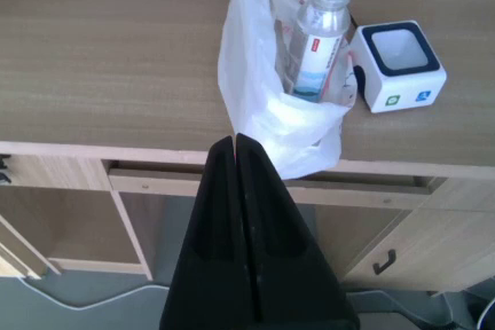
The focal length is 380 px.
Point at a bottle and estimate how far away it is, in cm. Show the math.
Location: (323, 20)
Edges: (295, 24), (340, 42)
Span in pixels = √((340 - 295)² + (42 - 24)²) = 48 px
Physical span ≈ 5.2 cm
Depth = focal length · physical span / span in pixels = 380 · 5.2 / 48 = 41.2 cm
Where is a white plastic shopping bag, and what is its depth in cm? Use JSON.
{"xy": [292, 124], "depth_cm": 38.0}
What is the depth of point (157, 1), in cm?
67.4
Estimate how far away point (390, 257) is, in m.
0.761
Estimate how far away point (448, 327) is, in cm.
101.9
